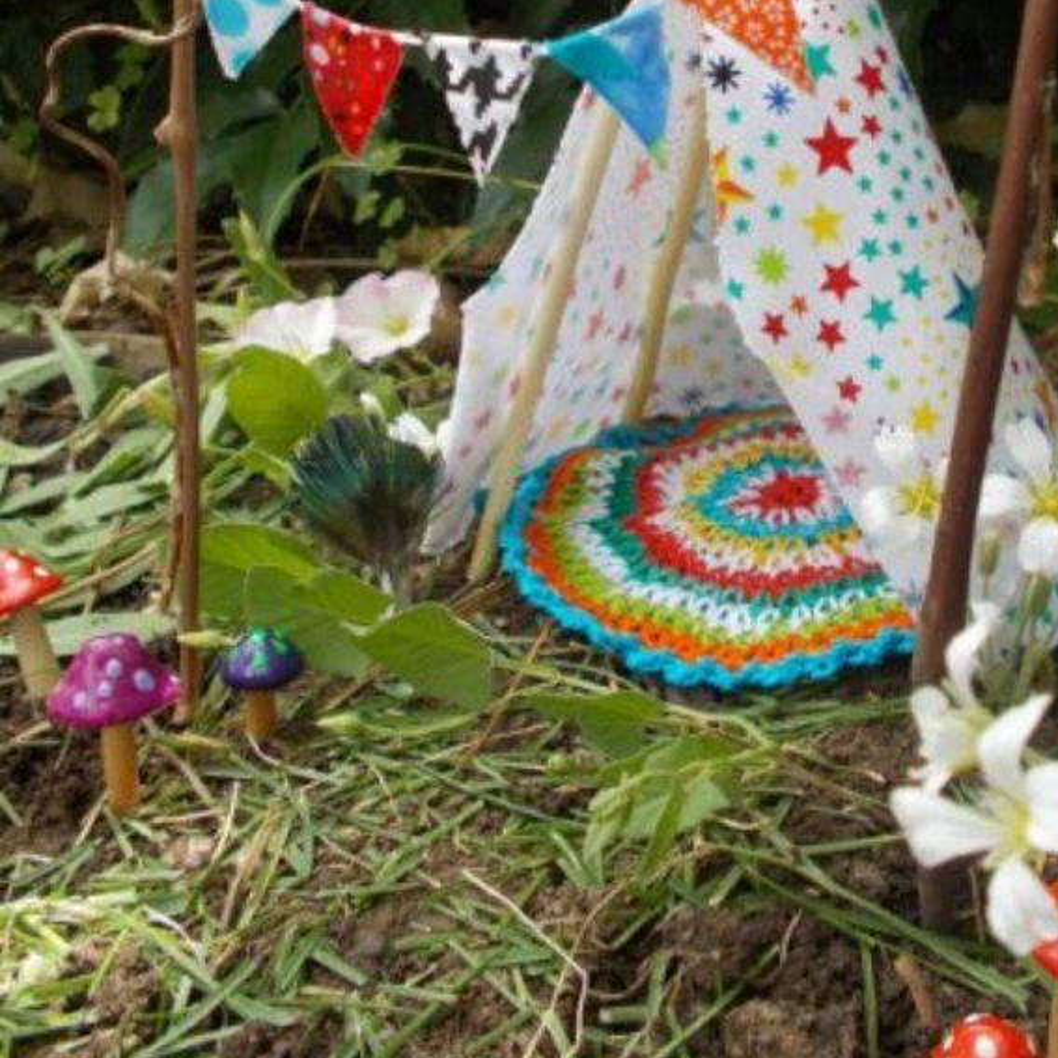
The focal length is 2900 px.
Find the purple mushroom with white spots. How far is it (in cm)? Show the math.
Position in the image: (114, 704)
Edge pixels: (111, 633), (120, 812)
Span in pixels = √((120 − 111)² + (812 − 633)²) = 179 px
Actual span ≈ 3.1 cm
Depth = focal length × actual span ÷ span in pixels = 2900 × 3.1 ÷ 179 = 50.2 cm
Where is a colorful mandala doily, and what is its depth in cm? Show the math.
Position in the image: (702, 553)
Edge pixels: (512, 504), (907, 612)
Span in pixels = √((907 − 512)² + (612 − 504)²) = 409 px
Actual span ≈ 8.2 cm
Depth = focal length × actual span ÷ span in pixels = 2900 × 8.2 ÷ 409 = 58.1 cm
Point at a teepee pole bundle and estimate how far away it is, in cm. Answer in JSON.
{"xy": [588, 193], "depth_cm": 55.1}
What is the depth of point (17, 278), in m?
0.779
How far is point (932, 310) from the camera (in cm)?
52.6
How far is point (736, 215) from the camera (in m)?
0.522
